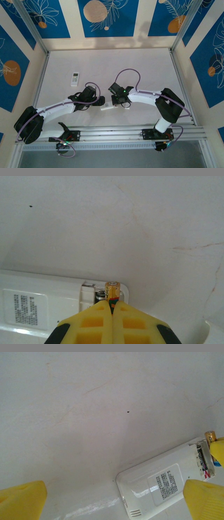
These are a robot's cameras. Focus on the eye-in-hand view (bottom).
Laterally, the remote control at pixel <157, 485> lies away from the gripper tips by 1.8 in right.
Along the tool axis, the remote control at pixel <157, 485> sits beyond the tool tip by 1.4 in.
